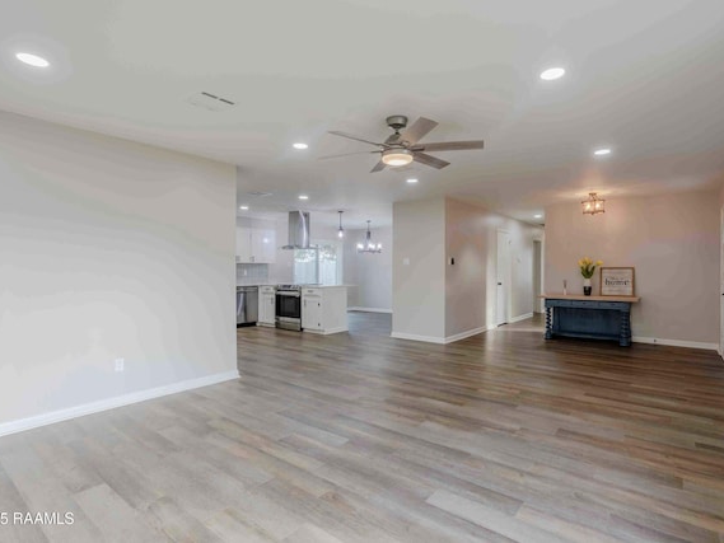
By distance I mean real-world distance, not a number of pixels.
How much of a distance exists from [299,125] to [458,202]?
4.24 m

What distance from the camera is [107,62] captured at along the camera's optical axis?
2433 millimetres

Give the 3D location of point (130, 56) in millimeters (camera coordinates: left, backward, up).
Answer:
(1313, -2356, 1221)

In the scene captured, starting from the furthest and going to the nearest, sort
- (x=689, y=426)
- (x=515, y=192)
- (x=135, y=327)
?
(x=515, y=192) → (x=135, y=327) → (x=689, y=426)

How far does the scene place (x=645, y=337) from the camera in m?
6.58

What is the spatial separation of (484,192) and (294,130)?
3.71 m

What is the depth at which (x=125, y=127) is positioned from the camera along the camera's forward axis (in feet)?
11.4

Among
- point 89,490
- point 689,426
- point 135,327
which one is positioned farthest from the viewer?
point 135,327

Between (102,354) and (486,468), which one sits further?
(102,354)

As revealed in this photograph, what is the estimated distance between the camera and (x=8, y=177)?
316cm

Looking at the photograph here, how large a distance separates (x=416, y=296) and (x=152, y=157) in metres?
4.46

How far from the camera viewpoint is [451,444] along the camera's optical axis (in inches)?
113

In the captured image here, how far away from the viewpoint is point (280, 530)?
1948 millimetres

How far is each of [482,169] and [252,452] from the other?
12.6ft

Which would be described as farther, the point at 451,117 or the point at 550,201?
the point at 550,201

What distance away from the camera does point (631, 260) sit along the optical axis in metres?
6.67

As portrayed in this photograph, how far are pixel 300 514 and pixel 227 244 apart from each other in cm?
318

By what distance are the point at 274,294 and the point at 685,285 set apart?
7.19 m

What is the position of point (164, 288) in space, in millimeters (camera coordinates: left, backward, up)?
(1930, -4058, -163)

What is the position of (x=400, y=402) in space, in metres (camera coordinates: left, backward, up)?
(-0.35, -3.77, -1.21)

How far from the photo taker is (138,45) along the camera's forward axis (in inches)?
88.1

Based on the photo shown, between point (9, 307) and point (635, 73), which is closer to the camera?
point (635, 73)

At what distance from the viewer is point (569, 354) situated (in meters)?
5.81
